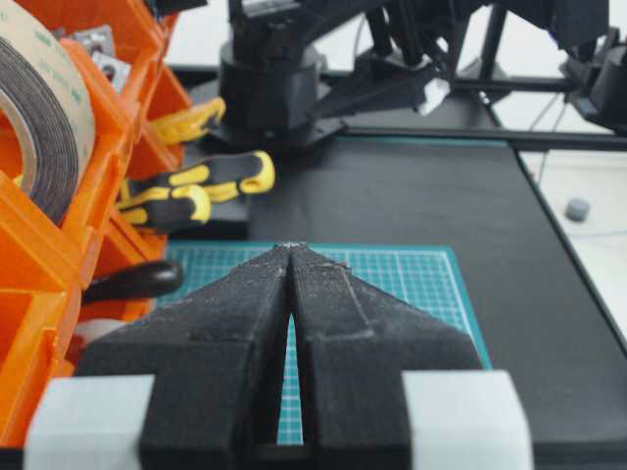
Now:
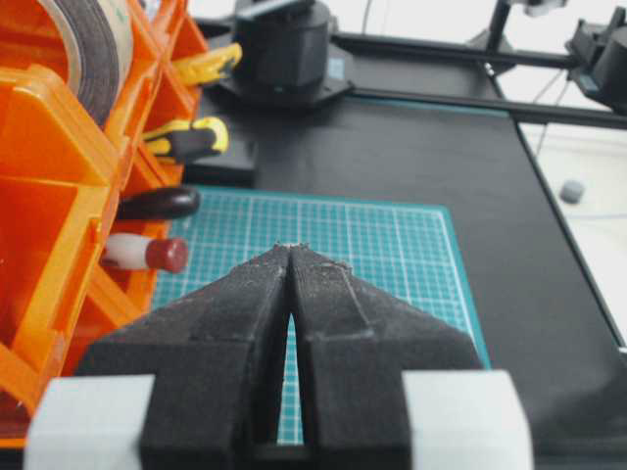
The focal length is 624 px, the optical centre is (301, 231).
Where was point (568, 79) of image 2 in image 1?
[565, 103]
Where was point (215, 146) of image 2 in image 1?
[194, 216]
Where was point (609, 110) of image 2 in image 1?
[610, 132]
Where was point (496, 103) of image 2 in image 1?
[493, 133]
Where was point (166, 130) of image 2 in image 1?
[142, 199]
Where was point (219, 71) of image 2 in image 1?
[203, 128]
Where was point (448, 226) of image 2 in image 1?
[453, 268]
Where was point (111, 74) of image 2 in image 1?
[69, 160]
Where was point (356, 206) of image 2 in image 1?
[356, 252]
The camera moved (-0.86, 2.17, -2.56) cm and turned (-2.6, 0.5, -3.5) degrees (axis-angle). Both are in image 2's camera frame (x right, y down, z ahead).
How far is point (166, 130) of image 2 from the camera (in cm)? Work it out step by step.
In image 1: (142, 199)
Lens distortion: small
With the camera's turn undone = (142, 199) rotated by (2.6, -0.5, 3.5) degrees = (139, 161)
Shift in y = 161 - 130 = 31 px
Pixels from centre = 161 - 231 = -70 px
Depth = (focal length * move down - pixels from centre * move ahead) / shift = (624 * 2.17 - (-70) * (-2.56)) / 31 = (1354.08 - 179.2) / 31 = 1174.88 / 31 = 37.9 cm
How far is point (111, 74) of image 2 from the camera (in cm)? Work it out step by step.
In image 1: (69, 160)
Lens distortion: small
With the camera's turn undone = (69, 160) rotated by (2.6, -0.5, 3.5) degrees = (67, 116)
Shift in x = 67 - 111 = -44 px
Pixels from centre = 67 - 301 = -234 px
Depth = (focal length * move right - pixels from centre * move ahead) / shift = (624 * (-0.86) - (-234) * (-2.56)) / (-44) = (-536.64 - 599.04) / (-44) = -1135.68 / (-44) = 25.8 cm
